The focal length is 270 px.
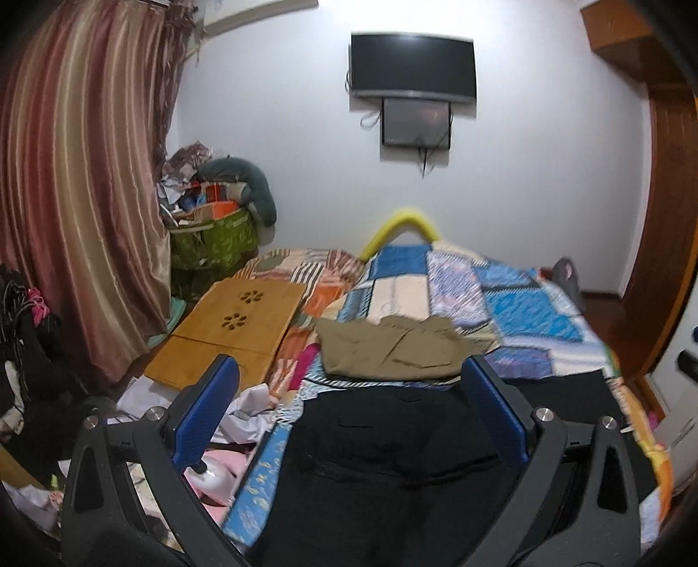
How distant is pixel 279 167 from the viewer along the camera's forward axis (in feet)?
5.23

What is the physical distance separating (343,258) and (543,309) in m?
0.80

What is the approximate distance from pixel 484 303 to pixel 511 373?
12.41 inches

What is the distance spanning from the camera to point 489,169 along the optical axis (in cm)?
140.3

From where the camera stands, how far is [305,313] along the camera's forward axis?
0.93 meters

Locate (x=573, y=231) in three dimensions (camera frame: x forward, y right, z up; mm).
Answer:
(1446, 1642, 363)

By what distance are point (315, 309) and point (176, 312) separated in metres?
1.13

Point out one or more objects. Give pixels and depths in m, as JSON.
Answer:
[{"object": "black pants", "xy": [392, 470], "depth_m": 0.287}, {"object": "khaki pants", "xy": [392, 349], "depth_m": 0.545}]

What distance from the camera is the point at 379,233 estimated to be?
1692 mm

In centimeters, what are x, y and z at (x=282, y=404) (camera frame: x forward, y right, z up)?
(43.5, -12.1, -22.2)

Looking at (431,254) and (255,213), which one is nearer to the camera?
(431,254)

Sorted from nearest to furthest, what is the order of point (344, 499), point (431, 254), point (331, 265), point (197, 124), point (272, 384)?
point (344, 499) < point (272, 384) < point (431, 254) < point (331, 265) < point (197, 124)

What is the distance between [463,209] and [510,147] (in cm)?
53.3

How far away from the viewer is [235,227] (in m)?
1.48

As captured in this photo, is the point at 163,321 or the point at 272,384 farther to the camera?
the point at 163,321

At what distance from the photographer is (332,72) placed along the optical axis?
1265 millimetres

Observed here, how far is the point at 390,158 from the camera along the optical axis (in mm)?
1485

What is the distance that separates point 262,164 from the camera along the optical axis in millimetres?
1592
